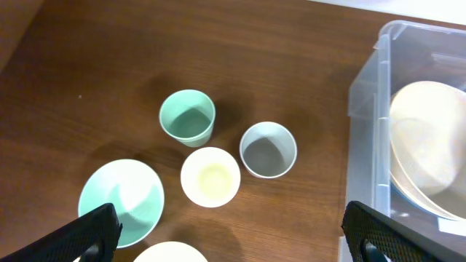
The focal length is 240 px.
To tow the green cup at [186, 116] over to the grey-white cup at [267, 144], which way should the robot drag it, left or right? right
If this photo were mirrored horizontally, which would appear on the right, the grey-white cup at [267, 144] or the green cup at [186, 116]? the green cup
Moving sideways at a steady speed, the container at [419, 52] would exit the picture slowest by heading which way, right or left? left
